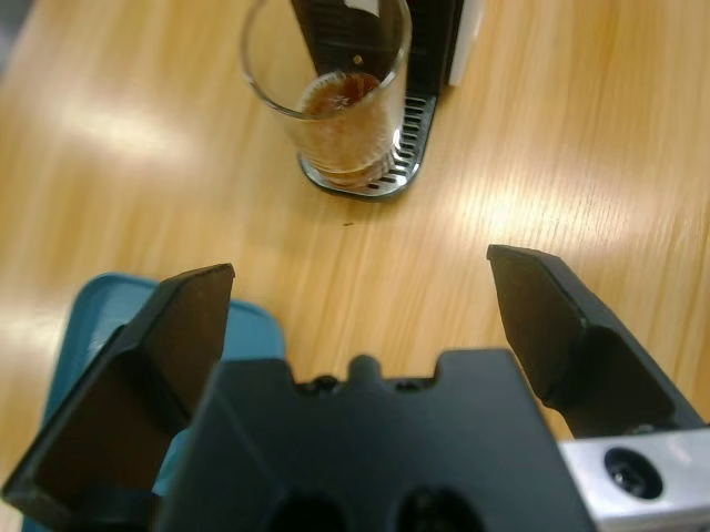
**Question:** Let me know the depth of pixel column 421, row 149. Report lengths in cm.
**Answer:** 21.0 centimetres.

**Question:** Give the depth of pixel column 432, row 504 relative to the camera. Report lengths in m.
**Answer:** 0.042 metres.

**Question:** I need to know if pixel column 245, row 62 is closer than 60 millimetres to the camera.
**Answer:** No.

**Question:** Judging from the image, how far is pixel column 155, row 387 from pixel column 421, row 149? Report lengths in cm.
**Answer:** 19.4 centimetres.

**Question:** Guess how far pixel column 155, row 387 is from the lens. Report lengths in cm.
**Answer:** 7.6 centimetres.

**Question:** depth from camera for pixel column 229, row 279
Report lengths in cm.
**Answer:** 11.1 centimetres.

